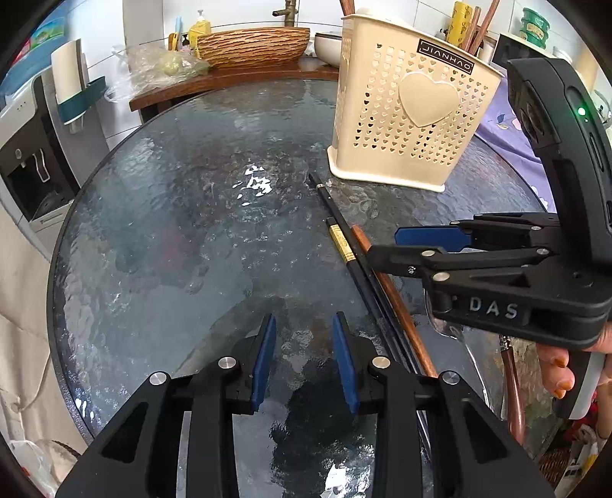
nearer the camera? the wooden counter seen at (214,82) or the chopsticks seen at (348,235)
The chopsticks is in front.
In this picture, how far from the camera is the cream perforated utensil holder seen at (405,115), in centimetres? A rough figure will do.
16 centimetres from the camera.
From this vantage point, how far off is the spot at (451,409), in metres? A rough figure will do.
I'd say 0.05 metres.
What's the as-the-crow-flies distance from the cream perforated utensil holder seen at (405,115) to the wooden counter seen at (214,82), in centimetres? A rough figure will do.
I get 60 centimetres.
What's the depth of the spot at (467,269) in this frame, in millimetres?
82 millimetres or so.
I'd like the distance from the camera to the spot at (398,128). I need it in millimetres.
I'd estimate 169 millimetres.
